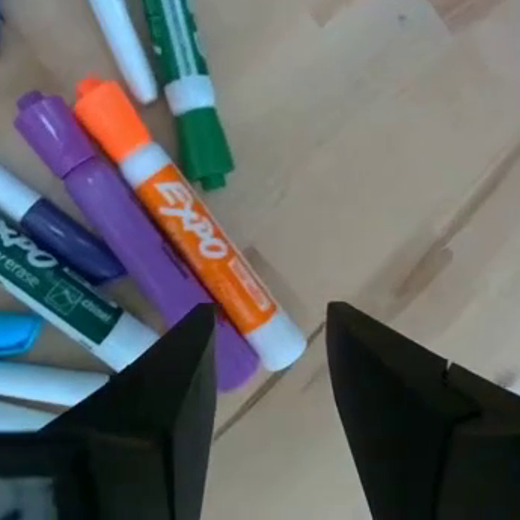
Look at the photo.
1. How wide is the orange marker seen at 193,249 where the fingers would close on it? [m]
The orange marker seen at 193,249: about 0.017m.
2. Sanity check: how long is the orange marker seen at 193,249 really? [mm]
Around 122mm long.
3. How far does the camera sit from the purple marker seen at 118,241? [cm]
Maybe 16.4cm.
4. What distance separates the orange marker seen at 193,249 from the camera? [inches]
Roughly 6.6in.
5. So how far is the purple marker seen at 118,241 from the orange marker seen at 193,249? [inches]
The distance is about 1.0in.
